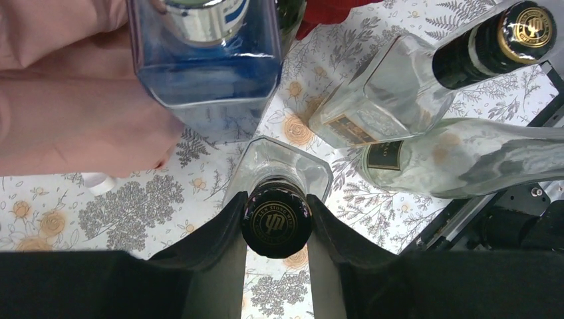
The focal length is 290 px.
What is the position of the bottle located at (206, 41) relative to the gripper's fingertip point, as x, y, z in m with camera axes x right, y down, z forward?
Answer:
-0.024, -0.061, -0.051
